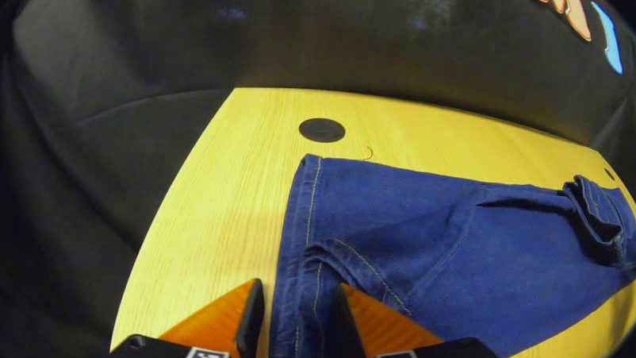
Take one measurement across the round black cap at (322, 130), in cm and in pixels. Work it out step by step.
Physical size ≈ 5.4 cm
Edge pixels: (299, 130), (345, 130)
Size in pixels = 345 − 299 = 46 px
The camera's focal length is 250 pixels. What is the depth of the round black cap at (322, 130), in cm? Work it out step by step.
Depth = focal length × physical size / size in pixels = 250 × 5.4 / 46 = 29.3 cm
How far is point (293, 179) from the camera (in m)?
0.216
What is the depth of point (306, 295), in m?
0.132
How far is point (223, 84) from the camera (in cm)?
36.0
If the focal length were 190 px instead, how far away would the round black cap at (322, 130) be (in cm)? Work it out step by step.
Depth = focal length × physical size / size in pixels = 190 × 5.4 / 46 = 22.3 cm
